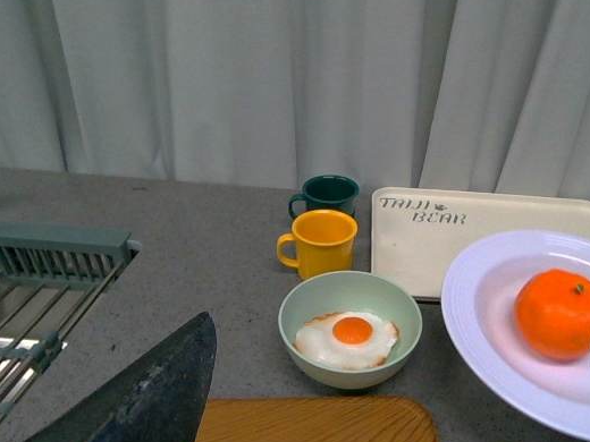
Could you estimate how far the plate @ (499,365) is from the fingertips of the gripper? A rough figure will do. about 26 centimetres
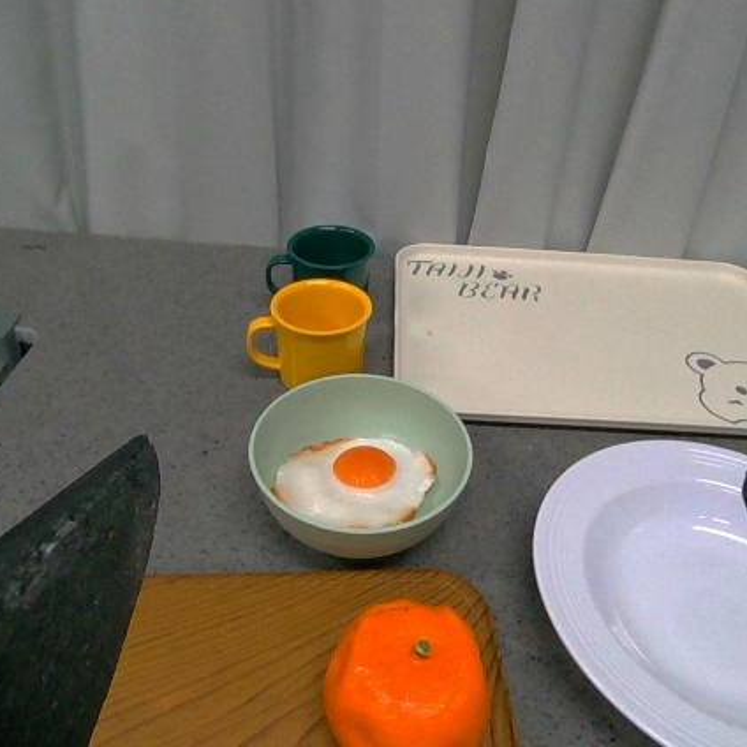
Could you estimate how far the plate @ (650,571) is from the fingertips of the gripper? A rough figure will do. about 37 centimetres
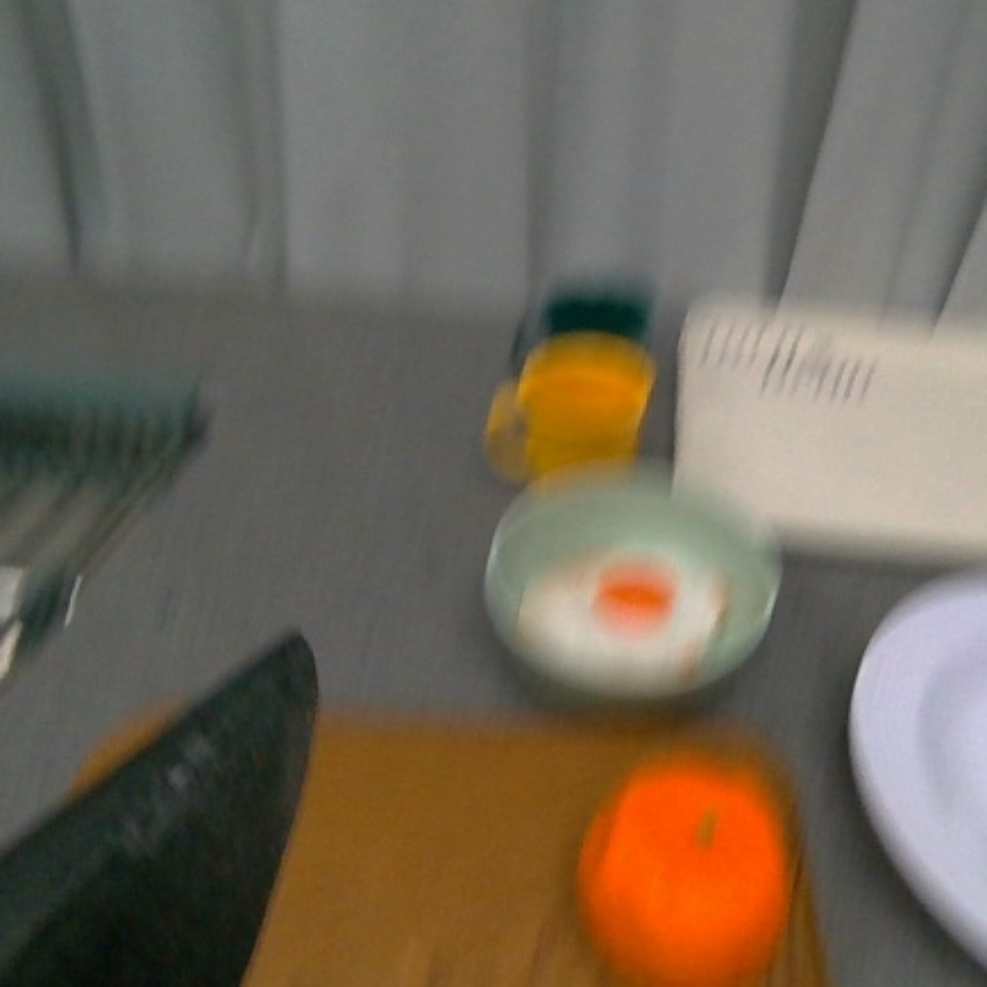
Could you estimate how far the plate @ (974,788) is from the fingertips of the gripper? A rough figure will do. about 35 centimetres
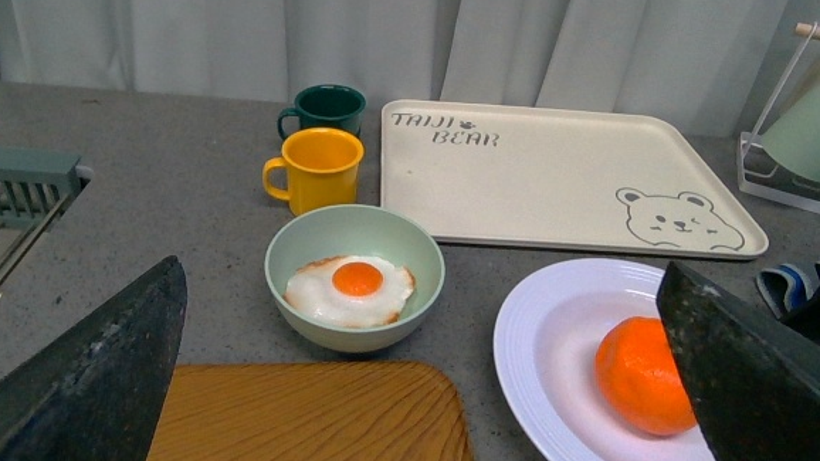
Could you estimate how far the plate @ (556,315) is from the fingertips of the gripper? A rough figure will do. about 37 centimetres
